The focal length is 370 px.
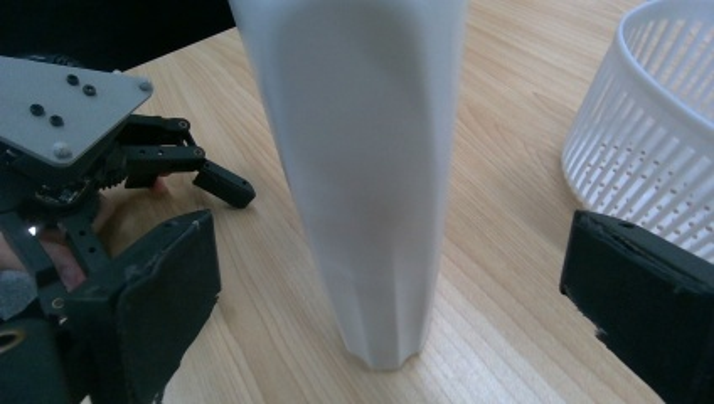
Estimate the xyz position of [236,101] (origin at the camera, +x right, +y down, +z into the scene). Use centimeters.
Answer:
(-11.6, -9.7, 35.4)

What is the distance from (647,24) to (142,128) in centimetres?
31.9

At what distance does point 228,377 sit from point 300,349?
4.2 cm

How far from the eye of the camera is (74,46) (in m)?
0.917

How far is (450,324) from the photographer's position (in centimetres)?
20.3

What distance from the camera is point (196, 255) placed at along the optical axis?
2.97 inches

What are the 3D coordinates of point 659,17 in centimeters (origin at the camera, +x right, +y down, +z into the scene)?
(18.6, -11.3, 22.4)

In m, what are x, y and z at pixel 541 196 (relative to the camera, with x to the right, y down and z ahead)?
(0.126, -0.004, 0.248)

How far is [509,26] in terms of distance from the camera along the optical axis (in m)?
0.382

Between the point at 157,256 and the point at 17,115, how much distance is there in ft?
0.447

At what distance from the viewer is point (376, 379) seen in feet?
0.623

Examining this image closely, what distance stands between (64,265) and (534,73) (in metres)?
0.372

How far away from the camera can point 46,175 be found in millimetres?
156

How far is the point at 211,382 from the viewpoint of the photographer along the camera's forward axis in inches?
7.80

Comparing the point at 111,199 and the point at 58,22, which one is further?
the point at 58,22

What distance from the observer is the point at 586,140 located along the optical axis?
0.728 ft

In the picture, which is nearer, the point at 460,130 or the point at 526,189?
the point at 526,189

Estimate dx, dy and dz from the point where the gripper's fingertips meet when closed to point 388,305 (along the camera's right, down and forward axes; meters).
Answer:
(0.004, 0.034, 0.031)

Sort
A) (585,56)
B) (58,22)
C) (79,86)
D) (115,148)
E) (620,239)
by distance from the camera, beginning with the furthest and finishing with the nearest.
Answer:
(58,22), (585,56), (115,148), (79,86), (620,239)

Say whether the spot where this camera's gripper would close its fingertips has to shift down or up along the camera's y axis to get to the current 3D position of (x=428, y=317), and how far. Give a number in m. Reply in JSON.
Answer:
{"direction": "down", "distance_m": 0.047}

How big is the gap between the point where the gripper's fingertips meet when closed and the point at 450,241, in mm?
134

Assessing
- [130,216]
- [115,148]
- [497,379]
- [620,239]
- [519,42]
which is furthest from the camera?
[519,42]

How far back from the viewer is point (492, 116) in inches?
11.84

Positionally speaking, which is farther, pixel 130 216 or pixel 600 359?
pixel 130 216

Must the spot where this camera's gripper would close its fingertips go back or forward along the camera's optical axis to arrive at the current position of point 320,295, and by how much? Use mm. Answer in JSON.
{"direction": "forward", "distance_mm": 110}

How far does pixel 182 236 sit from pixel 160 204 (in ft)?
0.790

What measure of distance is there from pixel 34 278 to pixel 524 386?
243mm
